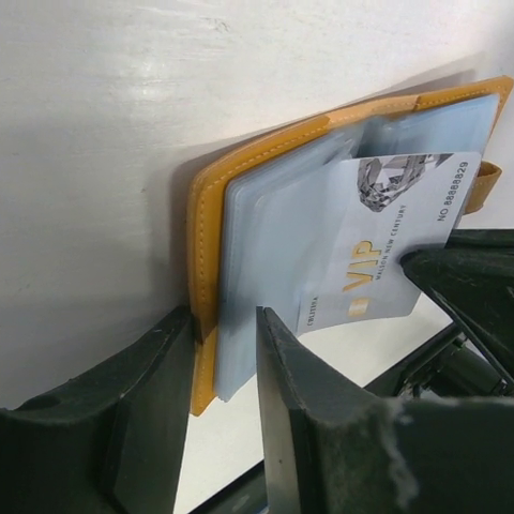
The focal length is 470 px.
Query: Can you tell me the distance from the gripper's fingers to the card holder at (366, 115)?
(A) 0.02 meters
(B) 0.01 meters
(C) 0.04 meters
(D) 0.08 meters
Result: (D) 0.08 meters
